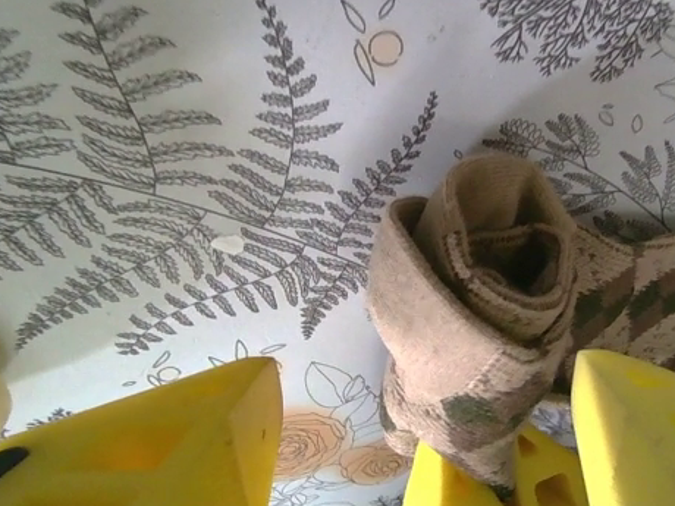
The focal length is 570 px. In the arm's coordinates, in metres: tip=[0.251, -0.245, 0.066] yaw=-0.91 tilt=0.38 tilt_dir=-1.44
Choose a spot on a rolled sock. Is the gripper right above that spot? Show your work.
Rolled sock: pixel (486, 291)
Going straight down, the gripper lands at: (371, 243)
Gap right in the image ≈ 0.018 m
Gap up in the image ≈ 0.000 m
Image right, in the arm's axes = (cos(yaw), sin(yaw)) = (cos(-0.91), sin(-0.91)) = (0.614, -0.790)
Image up, in the arm's axes = (-sin(yaw), cos(yaw)) = (0.790, 0.614)
Move = gap right × image right + gap up × image up = 0.018 × (0.614, -0.790) + 0.000 × (0.790, 0.614) = (0.011, -0.014) m
Target = tip + move = (0.251, -0.245) + (0.011, -0.014) = (0.262, -0.259) m
Distance to move = √(0.011² + (-0.014)²) = 0.018 m
Lined up (within 0.02 m)? 0.018 < 0.02, so yes
